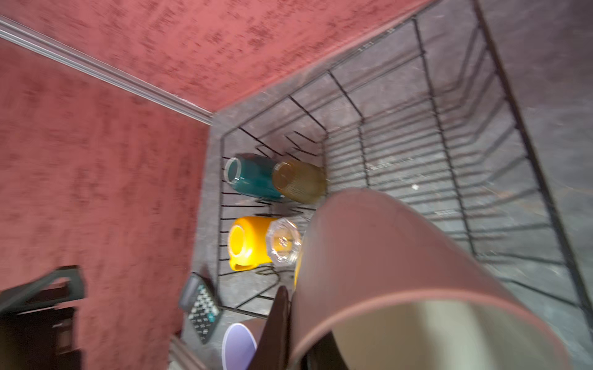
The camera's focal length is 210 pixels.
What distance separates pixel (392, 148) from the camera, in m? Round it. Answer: 0.35m, roughly.
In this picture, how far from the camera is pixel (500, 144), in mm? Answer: 262mm.
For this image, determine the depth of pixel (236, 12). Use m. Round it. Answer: That's 0.40m.
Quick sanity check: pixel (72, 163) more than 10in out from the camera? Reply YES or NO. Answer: YES
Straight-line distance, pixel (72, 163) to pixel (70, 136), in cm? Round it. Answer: Best guess: 7cm.
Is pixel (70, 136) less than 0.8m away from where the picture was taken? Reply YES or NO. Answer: YES
